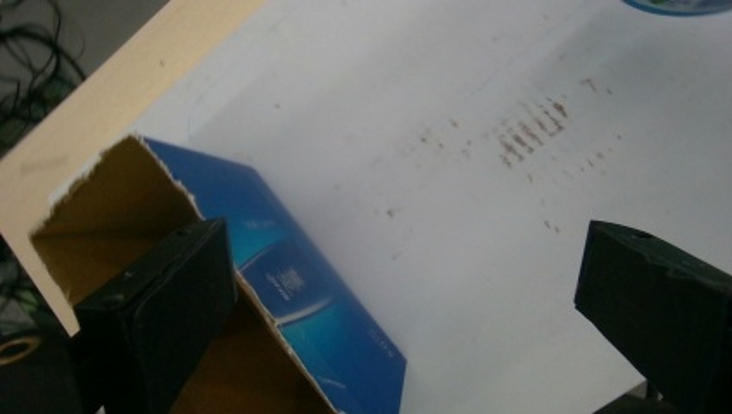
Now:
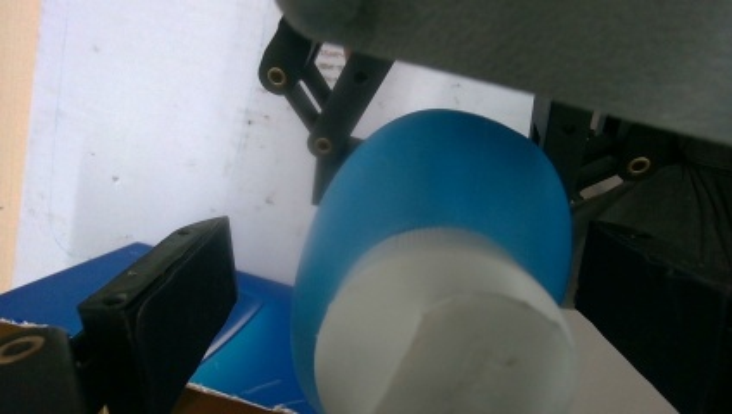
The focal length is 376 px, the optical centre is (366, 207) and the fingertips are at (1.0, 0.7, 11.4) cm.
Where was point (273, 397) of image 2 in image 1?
[340, 400]
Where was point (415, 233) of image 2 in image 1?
out of view
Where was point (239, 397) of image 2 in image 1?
[315, 381]
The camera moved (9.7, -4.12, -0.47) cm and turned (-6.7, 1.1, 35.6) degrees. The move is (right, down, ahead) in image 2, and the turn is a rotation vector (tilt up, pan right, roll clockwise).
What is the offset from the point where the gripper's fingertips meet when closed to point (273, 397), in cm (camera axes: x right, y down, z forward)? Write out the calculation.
Match in image 1: (340, 400)
Lens distortion: small
Corrected for the turn = (340, 400) rotated by (6.7, -1.1, -35.6) degrees = (433, 332)
Parallax in x = 433 - 273 = 160 px
Pixels from centre = 433 - 366 = 67 px
Depth = (focal length × move right - pixels from centre × move ahead) / parallax = (376 × 9.7 - 67 × (-0.47)) / 160 = (3647.2 - (-31.49)) / 160 = 3678.69 / 160 = 23.0 cm
Right of the camera = (x - centre x) × depth / focal length = (273 - 366) × 23.0 / 376 = -5.7 cm
Down from the camera = (y - centre y) × depth / focal length = (397 - 207) × 23.0 / 376 = 11.6 cm
Offset = (right, down, depth) - fingertips = (-5.7, 11.6, 23.0) - (1.0, 0.7, 11.4) = (-6.7, 10.9, 11.6) cm
Would closing now pinch that exact spot? no
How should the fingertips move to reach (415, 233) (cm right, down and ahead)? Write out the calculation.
Match in image 1: out of view, so can't triangulate
Estimated depth ≈ 7.5 cm
Right of the camera = (x - centre x) × depth / focal length = (415 - 366) × 7.5 / 376 = 1.0 cm
Down from the camera = (y - centre y) × depth / focal length = (233 - 207) × 7.5 / 376 = 0.5 cm
Offset = (right, down, depth) - fingertips = (1.0, 0.5, 7.5) - (1.0, 0.7, 11.4) = (0.0, -0.2, -3.9) cm
Would closing now pinch that exact spot? maybe
